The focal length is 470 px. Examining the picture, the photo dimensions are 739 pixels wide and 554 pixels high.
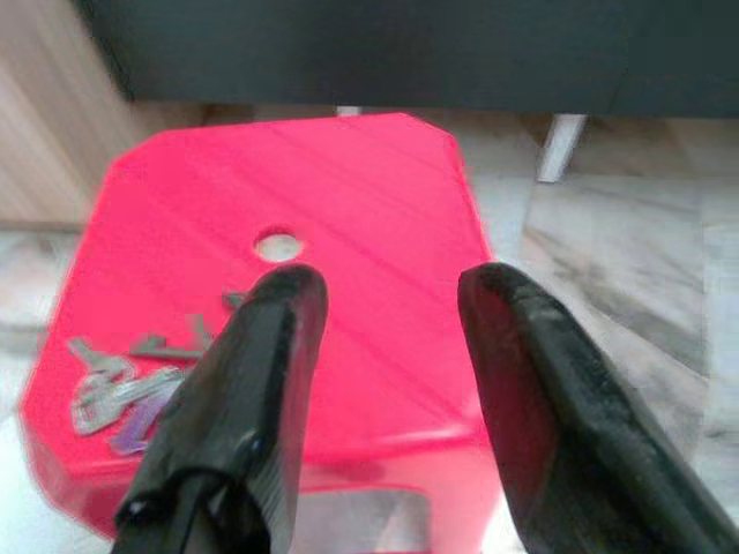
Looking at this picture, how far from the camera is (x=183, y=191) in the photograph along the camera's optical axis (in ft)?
1.095

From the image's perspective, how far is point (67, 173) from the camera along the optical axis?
709 mm

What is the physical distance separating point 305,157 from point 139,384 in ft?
0.628

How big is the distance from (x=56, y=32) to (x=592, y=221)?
0.924 metres

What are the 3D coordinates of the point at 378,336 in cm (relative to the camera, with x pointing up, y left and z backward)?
(-3.3, -0.6, -25.6)

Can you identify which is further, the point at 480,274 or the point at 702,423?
the point at 702,423

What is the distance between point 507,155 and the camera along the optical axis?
1.013 m

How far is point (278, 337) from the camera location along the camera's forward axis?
2.63 inches

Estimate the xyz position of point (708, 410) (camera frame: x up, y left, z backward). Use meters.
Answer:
(-0.194, -0.495, -0.673)

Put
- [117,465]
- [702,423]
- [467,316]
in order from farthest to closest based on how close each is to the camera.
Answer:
[702,423]
[117,465]
[467,316]

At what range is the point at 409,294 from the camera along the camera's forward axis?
0.271 meters

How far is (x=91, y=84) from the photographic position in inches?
28.19

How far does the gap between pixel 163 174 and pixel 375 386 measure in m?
0.229

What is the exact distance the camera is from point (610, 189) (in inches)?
36.94

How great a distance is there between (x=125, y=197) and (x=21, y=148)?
0.489m

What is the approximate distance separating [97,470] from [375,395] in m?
0.137

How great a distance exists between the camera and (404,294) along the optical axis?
0.272 m

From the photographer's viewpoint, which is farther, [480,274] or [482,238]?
[482,238]

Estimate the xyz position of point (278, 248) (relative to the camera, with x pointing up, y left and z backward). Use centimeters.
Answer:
(1.7, 5.7, -30.3)

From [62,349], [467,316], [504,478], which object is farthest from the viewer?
[62,349]

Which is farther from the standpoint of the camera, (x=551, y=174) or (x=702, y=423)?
(x=551, y=174)

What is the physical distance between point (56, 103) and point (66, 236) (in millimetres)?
350

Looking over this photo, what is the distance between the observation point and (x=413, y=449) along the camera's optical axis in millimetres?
223
